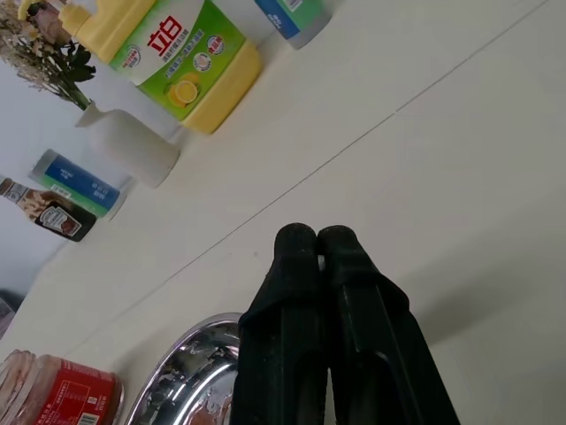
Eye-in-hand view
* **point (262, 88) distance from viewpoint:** 46.7 cm.
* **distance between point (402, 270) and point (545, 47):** 14.3 cm.
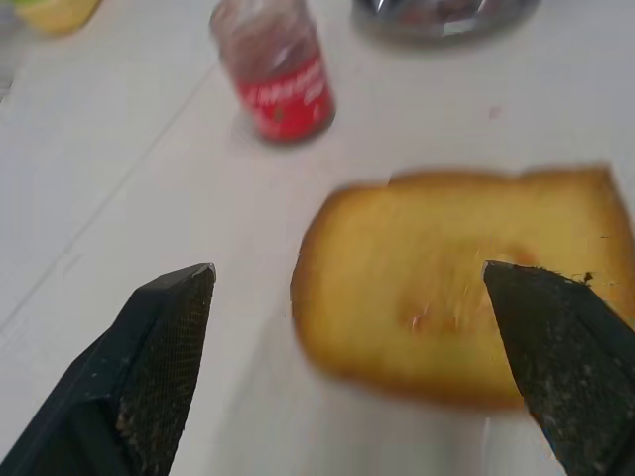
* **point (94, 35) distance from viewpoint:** 45.1 cm.
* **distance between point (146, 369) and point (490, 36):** 30.6 cm.
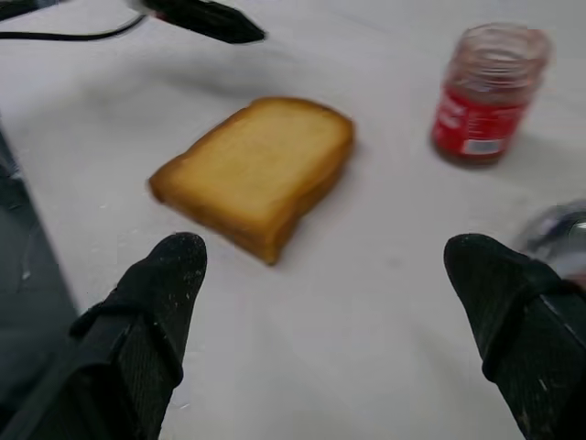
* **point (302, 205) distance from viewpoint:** 24.3 cm.
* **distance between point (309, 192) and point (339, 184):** 3.3 cm.
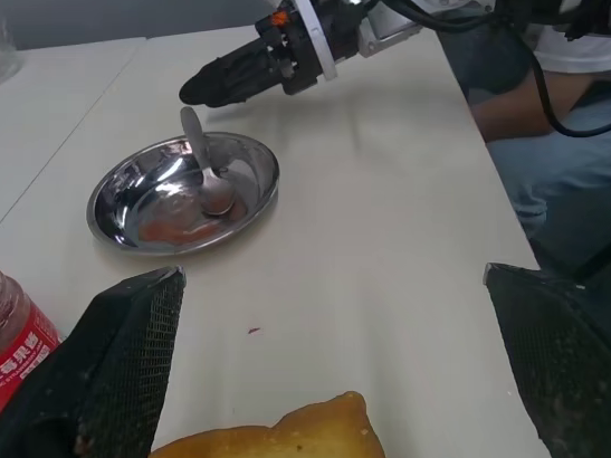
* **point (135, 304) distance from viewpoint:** 7.4 cm.
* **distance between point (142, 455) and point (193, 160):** 30.7 cm.
